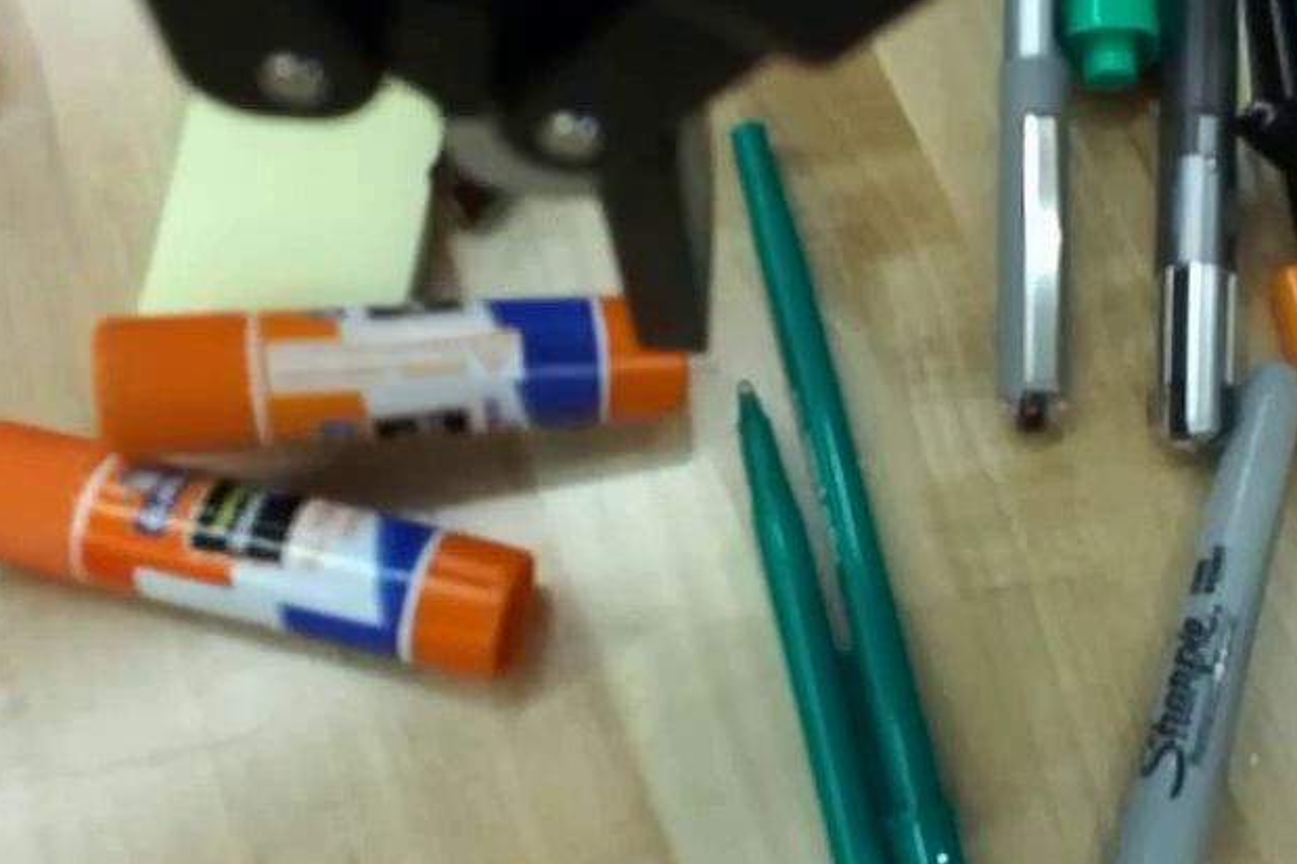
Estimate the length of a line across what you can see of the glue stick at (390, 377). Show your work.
Physical size ≈ 1.7 cm
Endpoints: (387, 307), (393, 435)
Size in the image = √((393 - 387)² + (435 - 307)²) = 128 px
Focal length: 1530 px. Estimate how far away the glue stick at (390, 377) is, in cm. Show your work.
Depth = focal length · physical size / size in the image = 1530 · 1.7 / 128 = 20.3 cm
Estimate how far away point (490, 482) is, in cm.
22.2
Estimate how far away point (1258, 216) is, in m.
0.237
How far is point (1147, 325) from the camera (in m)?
0.233
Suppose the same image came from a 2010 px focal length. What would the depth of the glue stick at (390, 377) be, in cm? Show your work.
Depth = focal length · physical size / size in the image = 2010 · 1.7 / 128 = 26.7 cm
